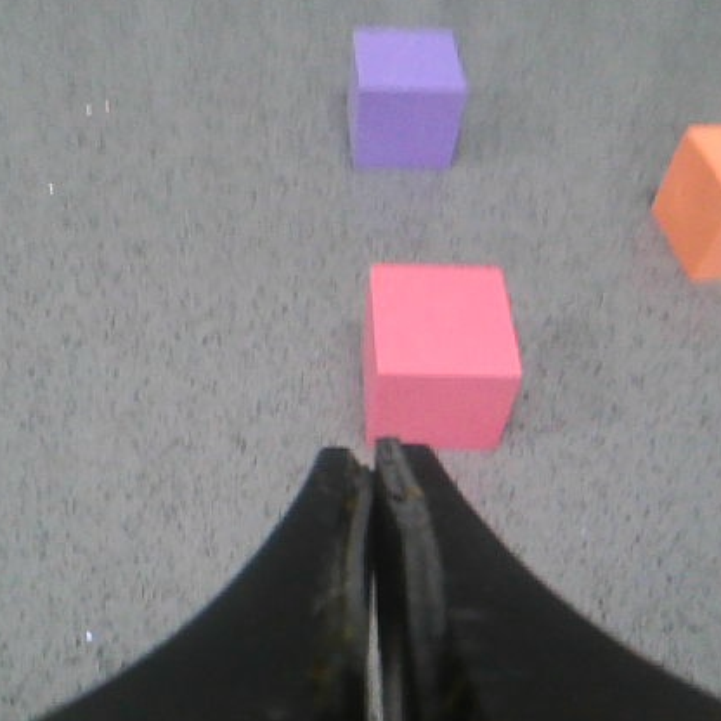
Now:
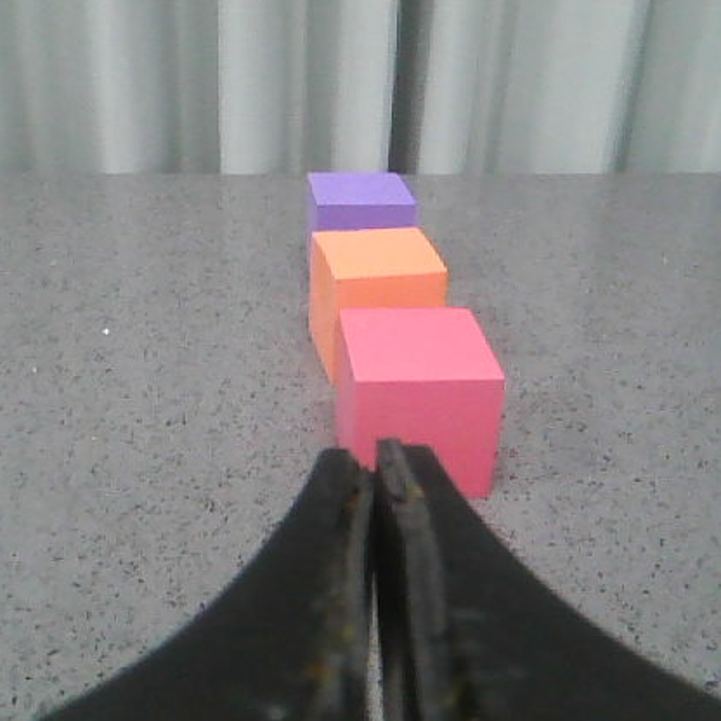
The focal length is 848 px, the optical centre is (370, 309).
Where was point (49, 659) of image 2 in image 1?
[104, 604]
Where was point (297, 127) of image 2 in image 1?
out of view
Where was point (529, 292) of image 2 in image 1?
[575, 174]
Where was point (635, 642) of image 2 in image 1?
[602, 620]
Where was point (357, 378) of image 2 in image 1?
[379, 368]
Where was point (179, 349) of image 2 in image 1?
[215, 243]
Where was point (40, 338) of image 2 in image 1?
[81, 221]
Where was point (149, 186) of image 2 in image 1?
out of view
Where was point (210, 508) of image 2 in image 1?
[241, 448]
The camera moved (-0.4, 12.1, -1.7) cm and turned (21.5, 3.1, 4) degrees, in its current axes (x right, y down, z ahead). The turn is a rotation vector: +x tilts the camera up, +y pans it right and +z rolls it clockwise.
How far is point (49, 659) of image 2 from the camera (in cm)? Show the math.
Same point in image 1: (104, 604)
Lens distortion: small
Without the rotation = (104, 604) rotated by (-21.5, -3.1, -4) degrees = (17, 1078)
Disparity in y = 1078 - 659 = 419 px
Pixels from centre = 1078 - 309 = 769 px
Depth = (focal length × move down - pixels from centre × move ahead) / disparity = (848 × 12.1 - 769 × (-1.7)) / 419 = (10260.8 - (-1307.3)) / 419 = 11568.1 / 419 = 27.6 cm
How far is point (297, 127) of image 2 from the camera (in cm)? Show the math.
Same point in image 1: out of view, so can't triangulate
Depth ≈ 74.1 cm
